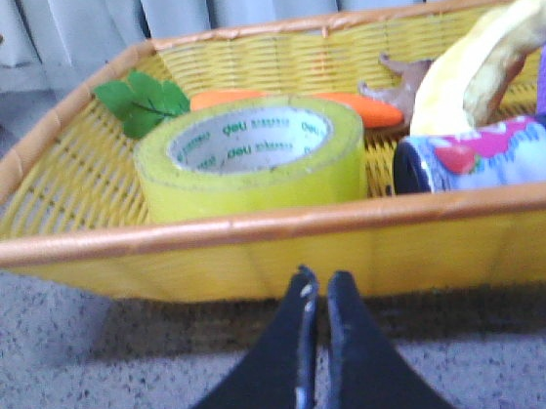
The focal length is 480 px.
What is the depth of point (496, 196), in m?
0.142
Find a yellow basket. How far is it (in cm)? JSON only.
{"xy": [422, 255], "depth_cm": 16.8}
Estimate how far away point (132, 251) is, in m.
0.155
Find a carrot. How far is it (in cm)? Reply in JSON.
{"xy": [378, 113], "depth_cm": 32.0}
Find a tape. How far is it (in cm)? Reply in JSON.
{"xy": [280, 151], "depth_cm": 28.1}
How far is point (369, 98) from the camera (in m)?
0.324
